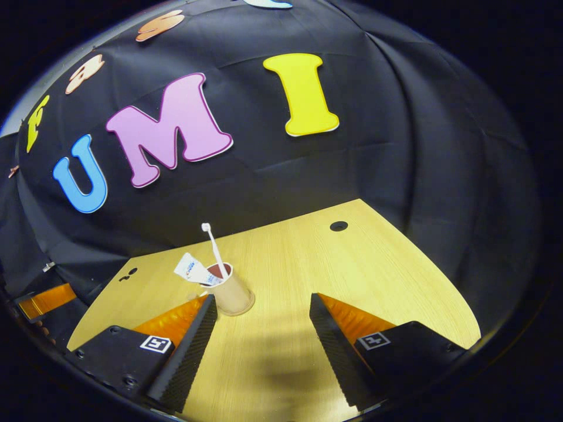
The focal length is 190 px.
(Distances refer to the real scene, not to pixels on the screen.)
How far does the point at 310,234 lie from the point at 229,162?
1.063 ft

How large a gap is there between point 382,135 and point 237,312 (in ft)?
2.196

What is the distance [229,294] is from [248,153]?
40.4 cm

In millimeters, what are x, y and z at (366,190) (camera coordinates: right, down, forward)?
(293, -79, 602)

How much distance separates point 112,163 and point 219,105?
0.408 m

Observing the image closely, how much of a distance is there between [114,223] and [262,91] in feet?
2.499

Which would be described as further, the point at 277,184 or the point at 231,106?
the point at 277,184

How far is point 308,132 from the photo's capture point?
0.481m

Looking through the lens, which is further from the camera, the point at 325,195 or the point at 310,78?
the point at 325,195

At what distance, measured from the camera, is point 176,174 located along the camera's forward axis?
1.609 ft

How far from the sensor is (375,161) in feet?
1.773

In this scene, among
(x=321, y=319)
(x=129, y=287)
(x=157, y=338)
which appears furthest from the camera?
(x=129, y=287)

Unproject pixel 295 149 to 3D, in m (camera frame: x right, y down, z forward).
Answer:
(0.043, -0.196, 0.505)

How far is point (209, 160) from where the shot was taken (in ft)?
1.597

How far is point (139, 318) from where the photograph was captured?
0.325 meters

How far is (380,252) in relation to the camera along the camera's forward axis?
378mm

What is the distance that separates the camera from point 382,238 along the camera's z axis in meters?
0.418

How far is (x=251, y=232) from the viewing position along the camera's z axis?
0.632 metres

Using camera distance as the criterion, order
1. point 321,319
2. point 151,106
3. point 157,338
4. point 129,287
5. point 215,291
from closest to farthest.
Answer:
point 157,338
point 321,319
point 215,291
point 151,106
point 129,287

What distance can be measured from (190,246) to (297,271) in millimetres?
484

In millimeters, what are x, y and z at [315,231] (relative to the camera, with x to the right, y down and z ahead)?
(98, 67, 534)

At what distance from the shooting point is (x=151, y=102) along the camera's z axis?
0.357 meters

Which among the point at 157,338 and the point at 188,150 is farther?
the point at 188,150
